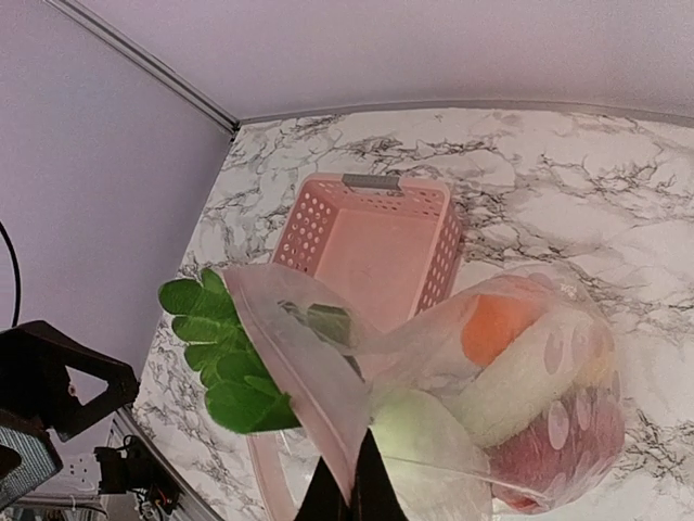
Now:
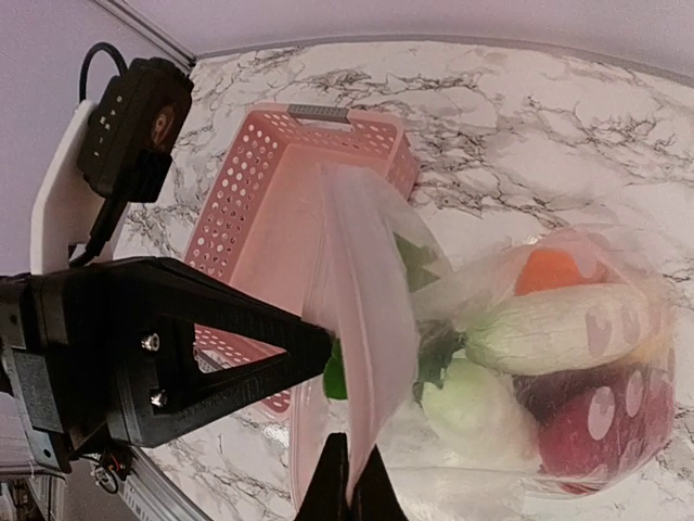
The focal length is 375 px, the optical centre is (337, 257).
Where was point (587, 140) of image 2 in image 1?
[595, 190]
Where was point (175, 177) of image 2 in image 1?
[224, 235]
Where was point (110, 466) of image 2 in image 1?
[156, 500]
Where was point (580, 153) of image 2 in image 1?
[589, 203]
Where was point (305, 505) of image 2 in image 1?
on the gripper
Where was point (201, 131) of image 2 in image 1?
[248, 193]
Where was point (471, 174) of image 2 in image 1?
[493, 229]
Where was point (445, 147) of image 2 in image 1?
[470, 206]
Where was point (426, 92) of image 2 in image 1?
[452, 156]
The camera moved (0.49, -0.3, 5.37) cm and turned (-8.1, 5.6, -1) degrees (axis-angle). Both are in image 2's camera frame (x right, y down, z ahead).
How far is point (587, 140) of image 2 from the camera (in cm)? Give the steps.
Match in image 1: (595, 190)
Lens distortion: too large to triangulate
Depth ≈ 30.9 cm
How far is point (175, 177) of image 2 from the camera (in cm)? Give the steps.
Match in image 1: (224, 235)
Lens distortion: too large to triangulate
Depth ≈ 59.6 cm
